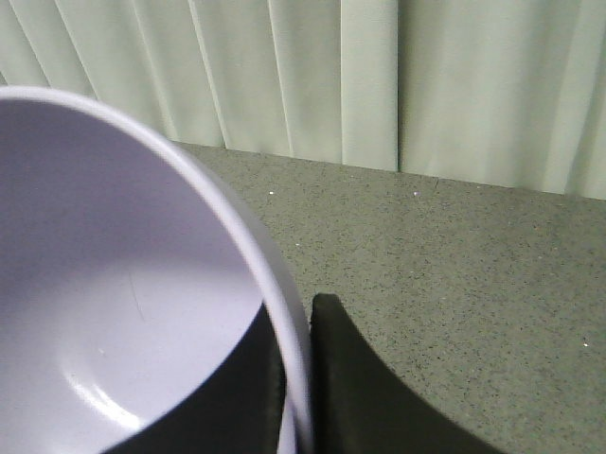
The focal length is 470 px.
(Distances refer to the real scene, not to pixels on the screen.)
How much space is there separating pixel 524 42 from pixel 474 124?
0.127 metres

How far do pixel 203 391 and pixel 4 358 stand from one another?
0.110 m

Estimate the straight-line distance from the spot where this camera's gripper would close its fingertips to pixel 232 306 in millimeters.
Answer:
35

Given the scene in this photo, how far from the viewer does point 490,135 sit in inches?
26.14

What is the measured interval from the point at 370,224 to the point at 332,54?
25.5 centimetres

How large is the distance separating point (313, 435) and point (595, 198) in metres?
0.697

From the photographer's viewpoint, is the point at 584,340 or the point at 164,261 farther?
the point at 584,340

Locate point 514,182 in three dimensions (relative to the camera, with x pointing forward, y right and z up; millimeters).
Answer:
(685, 308, 43)

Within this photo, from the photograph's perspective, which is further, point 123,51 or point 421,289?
point 123,51

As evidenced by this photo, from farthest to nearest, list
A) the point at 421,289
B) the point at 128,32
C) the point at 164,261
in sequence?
the point at 128,32
the point at 421,289
the point at 164,261

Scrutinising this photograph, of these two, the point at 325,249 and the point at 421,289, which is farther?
the point at 325,249

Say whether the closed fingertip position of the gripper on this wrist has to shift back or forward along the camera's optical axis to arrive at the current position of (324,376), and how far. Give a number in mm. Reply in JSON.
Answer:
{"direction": "back", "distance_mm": 36}

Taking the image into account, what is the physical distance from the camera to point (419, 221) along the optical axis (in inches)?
25.68

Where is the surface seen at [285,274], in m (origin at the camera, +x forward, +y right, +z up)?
(0.099, -0.004, -0.013)

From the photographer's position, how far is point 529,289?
1.777 feet

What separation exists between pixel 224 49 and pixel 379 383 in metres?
0.728

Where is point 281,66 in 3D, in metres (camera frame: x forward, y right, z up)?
(0.705, -0.033, 0.219)

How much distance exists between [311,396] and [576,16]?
24.20 inches

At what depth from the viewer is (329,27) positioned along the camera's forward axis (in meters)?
0.662

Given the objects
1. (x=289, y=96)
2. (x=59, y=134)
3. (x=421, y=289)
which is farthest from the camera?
(x=289, y=96)

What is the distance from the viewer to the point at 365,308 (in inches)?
21.51

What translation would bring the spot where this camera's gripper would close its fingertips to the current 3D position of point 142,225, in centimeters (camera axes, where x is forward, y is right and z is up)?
(3.0, -5.2, 2.6)

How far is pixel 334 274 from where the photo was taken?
594 mm

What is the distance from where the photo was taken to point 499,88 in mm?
621

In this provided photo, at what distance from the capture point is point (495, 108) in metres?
0.639

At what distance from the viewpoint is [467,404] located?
447 mm

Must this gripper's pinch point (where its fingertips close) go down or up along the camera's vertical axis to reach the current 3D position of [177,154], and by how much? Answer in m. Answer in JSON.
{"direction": "up", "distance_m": 0.042}
